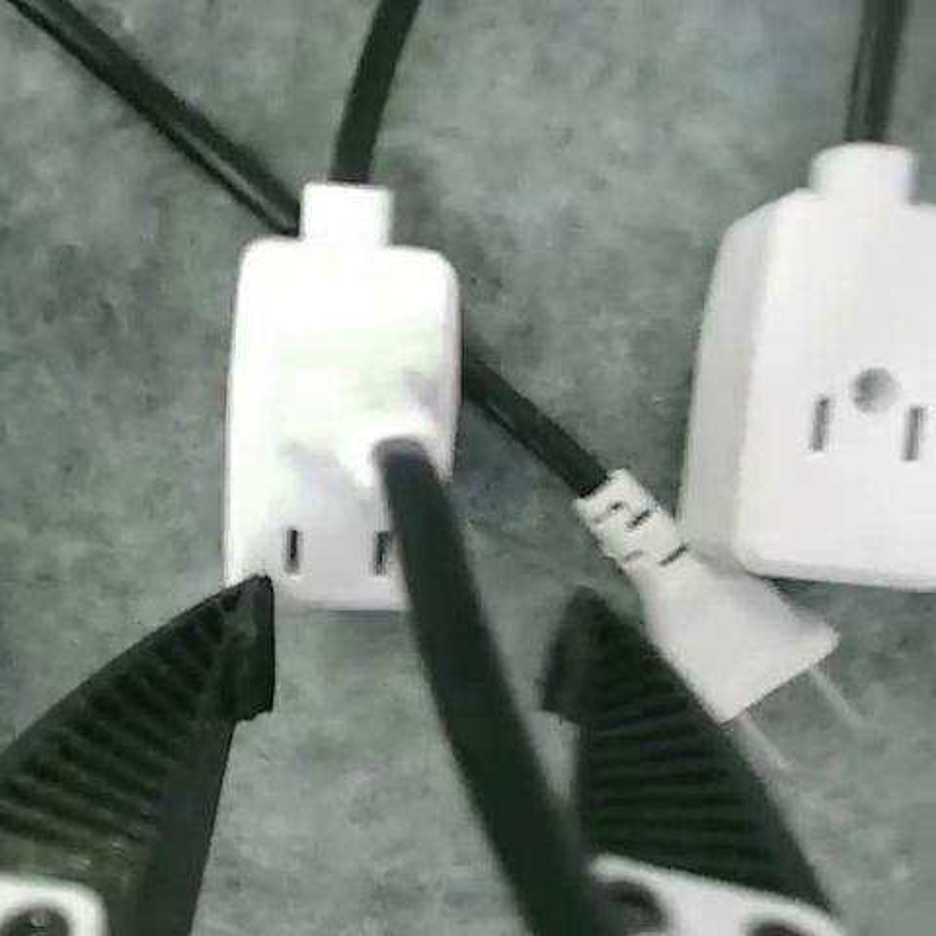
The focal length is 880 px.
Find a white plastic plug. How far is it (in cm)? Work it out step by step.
Pixel: (819, 439)
Edge pixels: (815, 164), (815, 578)
Span in the image = 578 - 164 = 414 px
Actual span ≈ 5.5 cm
Distance = focal length * actual span / span in the image = 880 * 5.5 / 414 = 11.7 cm
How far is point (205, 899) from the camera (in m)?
0.155
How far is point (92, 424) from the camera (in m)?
0.138
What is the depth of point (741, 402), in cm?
11.3
